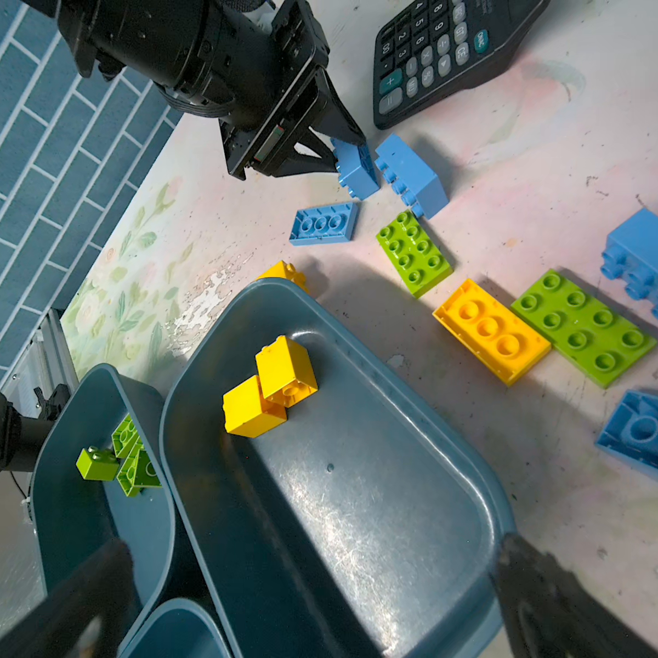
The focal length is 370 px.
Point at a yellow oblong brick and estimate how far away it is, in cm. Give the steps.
Location: (500, 339)
Edge pixels: (453, 294), (531, 366)
Size in pixels = √((531 − 453)² + (366 − 294)²) = 106 px
Physical size ≈ 6.5 cm
Depth = focal length × physical size ÷ size in pixels = 370 × 6.5 ÷ 106 = 22.7 cm
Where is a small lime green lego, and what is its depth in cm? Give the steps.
Location: (98, 464)
Edge pixels: (76, 463), (119, 463)
Size in pixels = 119 − 76 = 43 px
Physical size ≈ 4.5 cm
Depth = focal length × physical size ÷ size in pixels = 370 × 4.5 ÷ 43 = 38.7 cm
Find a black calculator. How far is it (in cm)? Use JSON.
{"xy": [446, 46], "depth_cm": 30.1}
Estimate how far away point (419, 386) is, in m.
0.26
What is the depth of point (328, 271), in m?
0.34
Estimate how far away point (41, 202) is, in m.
0.62
